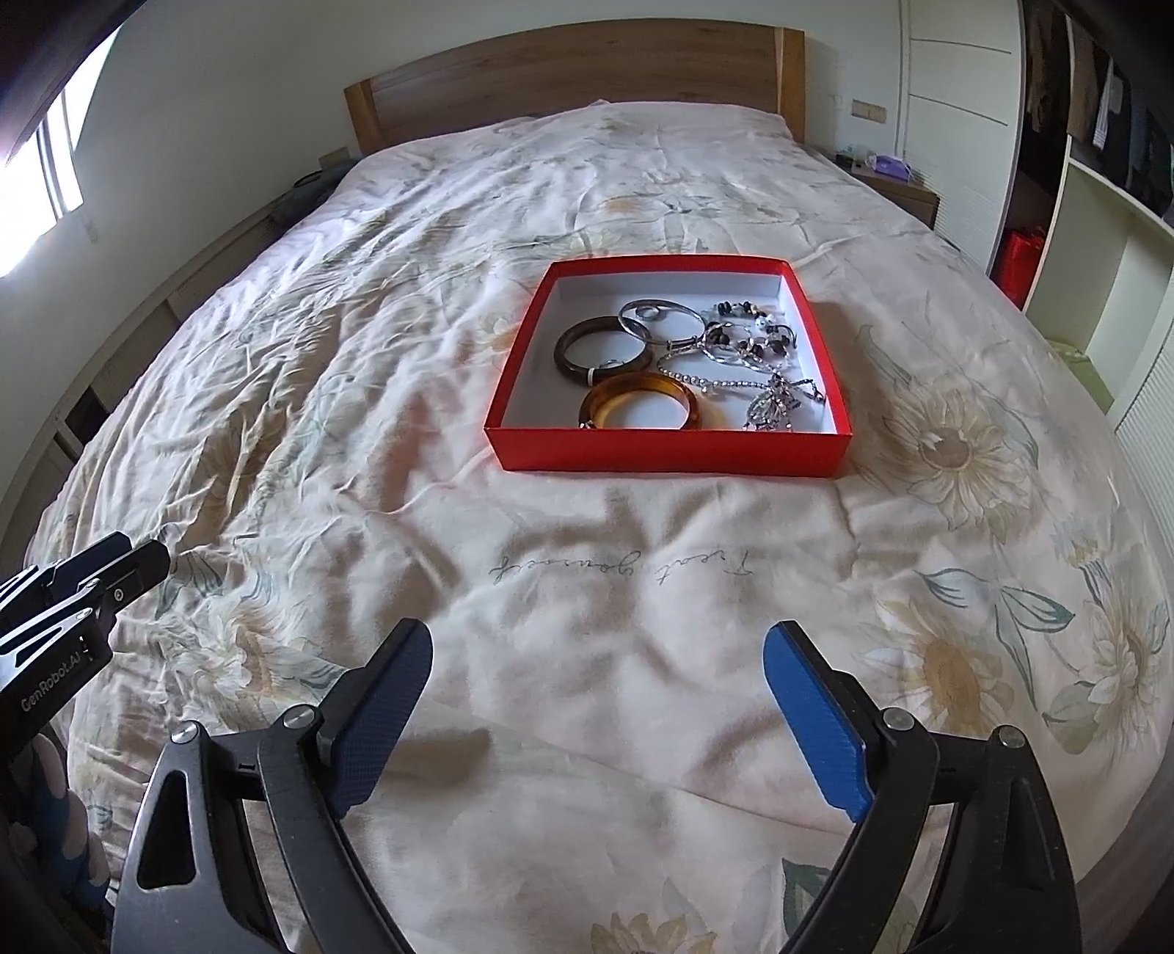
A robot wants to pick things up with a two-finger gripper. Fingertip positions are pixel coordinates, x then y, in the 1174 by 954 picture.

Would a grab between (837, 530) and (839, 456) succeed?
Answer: No

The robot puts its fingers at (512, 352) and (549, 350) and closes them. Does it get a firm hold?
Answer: Yes

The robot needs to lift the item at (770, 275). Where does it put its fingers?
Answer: [[500, 353], [561, 347]]

